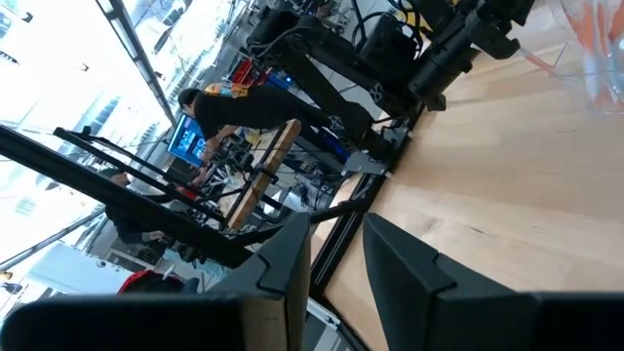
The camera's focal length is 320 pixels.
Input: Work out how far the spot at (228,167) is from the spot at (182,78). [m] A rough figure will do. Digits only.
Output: 3.2
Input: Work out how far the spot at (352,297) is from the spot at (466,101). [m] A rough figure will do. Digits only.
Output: 0.4
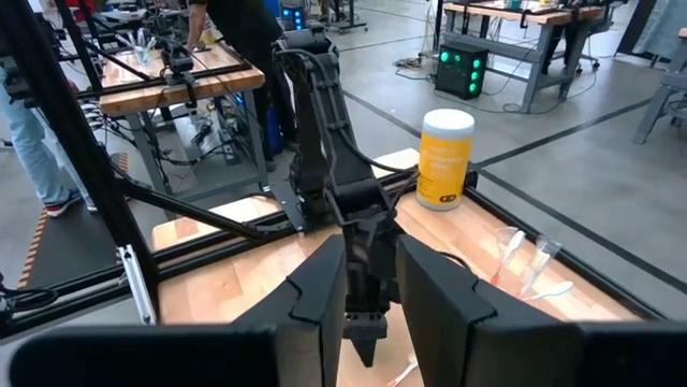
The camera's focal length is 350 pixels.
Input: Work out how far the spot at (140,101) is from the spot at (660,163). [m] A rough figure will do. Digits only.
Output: 3.4
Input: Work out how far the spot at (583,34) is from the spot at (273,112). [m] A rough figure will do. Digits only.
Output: 3.0
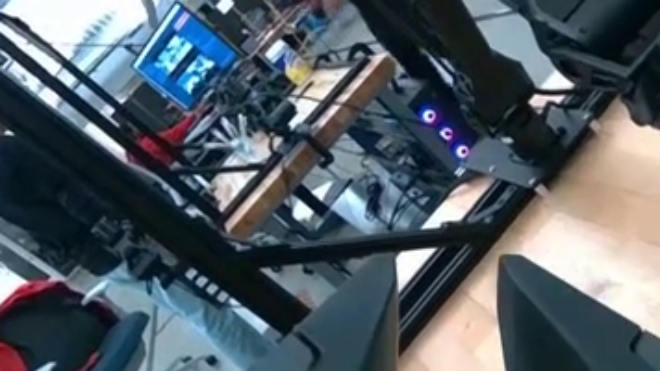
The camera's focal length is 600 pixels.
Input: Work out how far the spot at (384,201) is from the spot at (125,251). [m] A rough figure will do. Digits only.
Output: 1.2
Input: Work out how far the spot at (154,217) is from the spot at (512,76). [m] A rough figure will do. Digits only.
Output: 0.4
